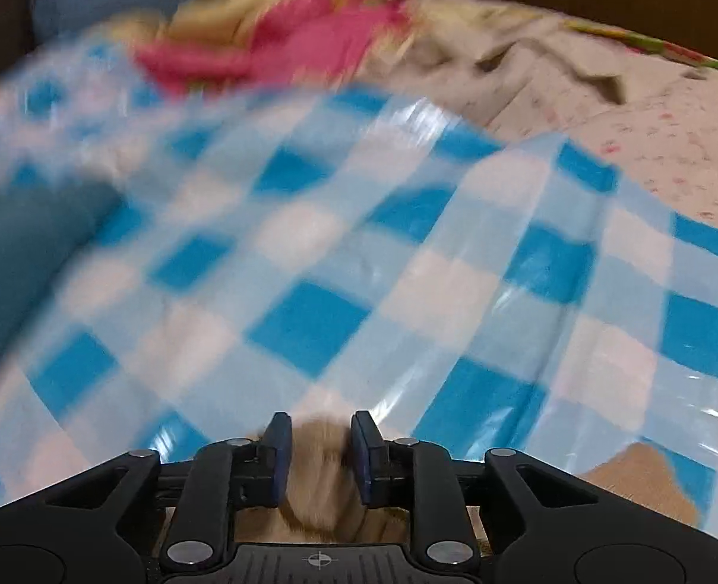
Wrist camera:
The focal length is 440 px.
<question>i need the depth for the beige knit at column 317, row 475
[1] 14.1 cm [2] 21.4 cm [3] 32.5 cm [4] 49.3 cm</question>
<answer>[1]</answer>
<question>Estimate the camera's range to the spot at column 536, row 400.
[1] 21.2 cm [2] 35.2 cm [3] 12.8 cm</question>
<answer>[1]</answer>
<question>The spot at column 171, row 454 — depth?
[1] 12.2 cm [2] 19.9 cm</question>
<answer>[2]</answer>
